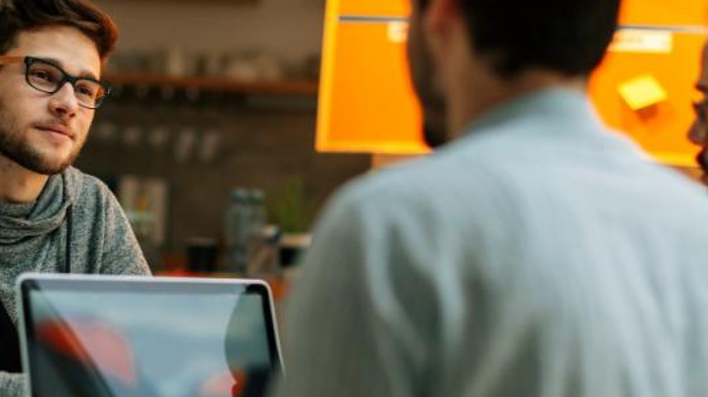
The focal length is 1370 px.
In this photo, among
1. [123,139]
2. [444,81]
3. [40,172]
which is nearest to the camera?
[444,81]

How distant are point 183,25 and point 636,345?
21.5ft

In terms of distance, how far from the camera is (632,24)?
155 inches

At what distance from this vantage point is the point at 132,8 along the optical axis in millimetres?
7236

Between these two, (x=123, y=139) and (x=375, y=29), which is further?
(x=123, y=139)

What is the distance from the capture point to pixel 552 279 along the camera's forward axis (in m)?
0.79

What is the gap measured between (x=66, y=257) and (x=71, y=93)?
0.26 m

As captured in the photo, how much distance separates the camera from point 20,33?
2.12 m

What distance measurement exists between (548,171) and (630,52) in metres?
3.20

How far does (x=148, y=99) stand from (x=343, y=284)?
657 centimetres

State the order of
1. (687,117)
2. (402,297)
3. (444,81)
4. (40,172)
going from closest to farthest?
(402,297) < (444,81) < (40,172) < (687,117)

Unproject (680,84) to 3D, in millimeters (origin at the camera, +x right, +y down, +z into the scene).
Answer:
(928, -324, 3900)

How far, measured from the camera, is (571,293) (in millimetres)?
794

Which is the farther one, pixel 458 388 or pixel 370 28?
pixel 370 28

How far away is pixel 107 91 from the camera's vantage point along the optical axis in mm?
2189

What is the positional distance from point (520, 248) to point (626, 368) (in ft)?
0.33

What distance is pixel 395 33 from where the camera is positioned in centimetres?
398

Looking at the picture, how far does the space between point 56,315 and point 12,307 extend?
1.99 ft

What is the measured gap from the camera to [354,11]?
4020 millimetres

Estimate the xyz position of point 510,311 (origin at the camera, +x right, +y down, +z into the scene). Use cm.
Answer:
(9, 6, 78)

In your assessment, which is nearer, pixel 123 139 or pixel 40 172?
pixel 40 172

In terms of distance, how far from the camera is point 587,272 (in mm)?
802

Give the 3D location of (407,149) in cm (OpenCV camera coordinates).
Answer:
(15, -14, 396)
